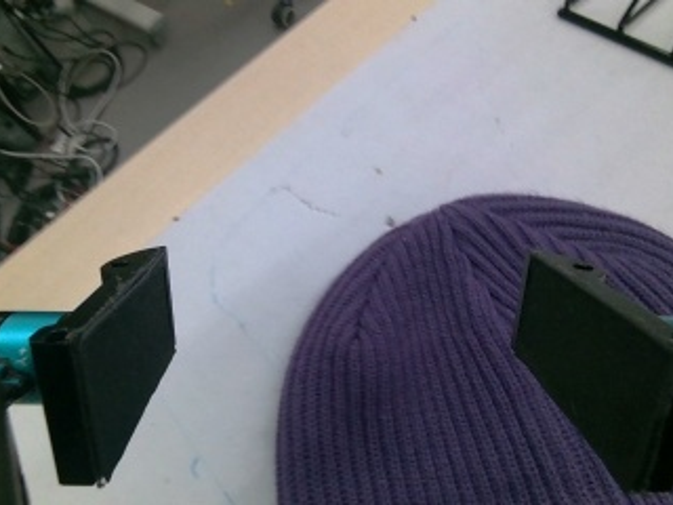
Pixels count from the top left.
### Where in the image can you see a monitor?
No monitor in view, so I can't say.

### What distance separates the spot at [99, 150] from the camera? No need to be exact.
About 1195mm

